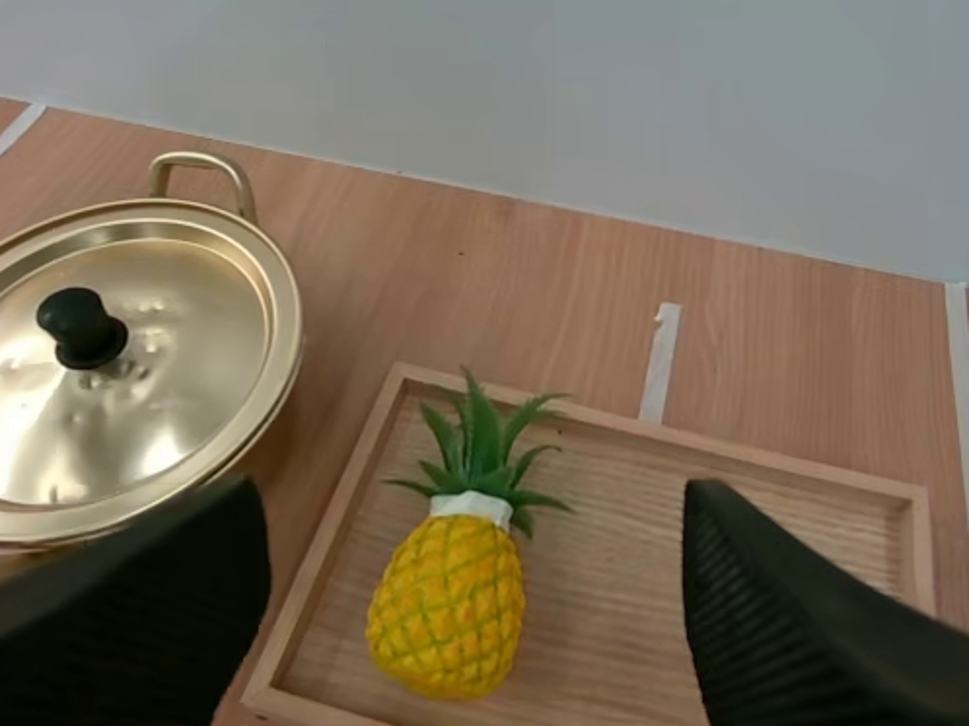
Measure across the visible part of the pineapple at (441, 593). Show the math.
Physical size: about 10.7 cm
Edge pixels: (408, 686), (504, 423)
Apparent size = sqrt((504 - 408)^2 + (686 - 423)^2) = 280 px
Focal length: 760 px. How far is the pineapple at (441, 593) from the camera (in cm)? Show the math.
Distance = focal length * physical size / apparent size = 760 * 10.7 / 280 = 29.0 cm
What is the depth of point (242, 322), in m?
0.329
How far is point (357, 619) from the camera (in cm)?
31.8
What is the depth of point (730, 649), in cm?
9.1
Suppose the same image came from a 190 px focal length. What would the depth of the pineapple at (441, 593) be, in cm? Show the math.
Distance = focal length * physical size / apparent size = 190 * 10.7 / 280 = 7.3 cm
